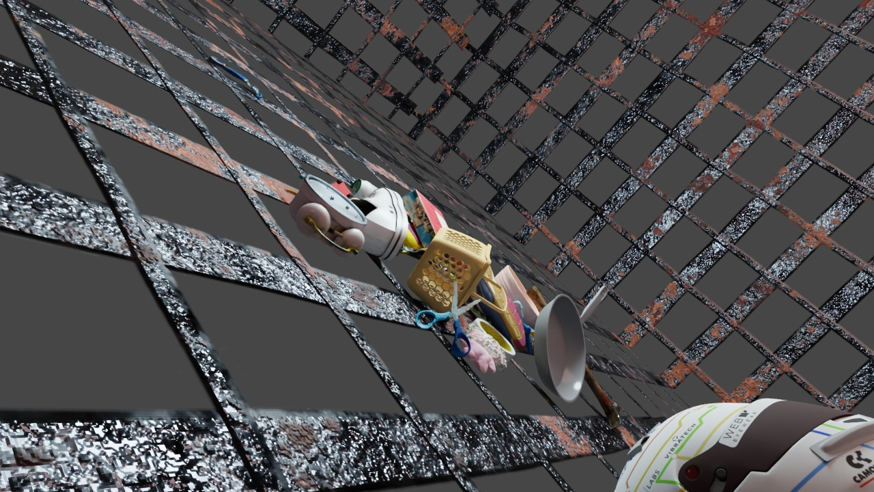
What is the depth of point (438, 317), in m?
0.948
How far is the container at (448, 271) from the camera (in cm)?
108.7
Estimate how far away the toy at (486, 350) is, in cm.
99.4
